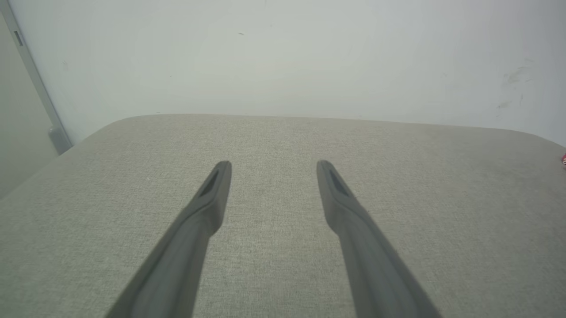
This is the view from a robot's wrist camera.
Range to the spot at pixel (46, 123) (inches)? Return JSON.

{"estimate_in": 25.8}

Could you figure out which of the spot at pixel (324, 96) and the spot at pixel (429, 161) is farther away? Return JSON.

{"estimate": "spot at pixel (324, 96)"}

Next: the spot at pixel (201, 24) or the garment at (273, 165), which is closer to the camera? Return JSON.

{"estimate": "garment at (273, 165)"}

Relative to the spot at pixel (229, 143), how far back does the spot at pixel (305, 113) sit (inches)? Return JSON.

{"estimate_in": 12.1}

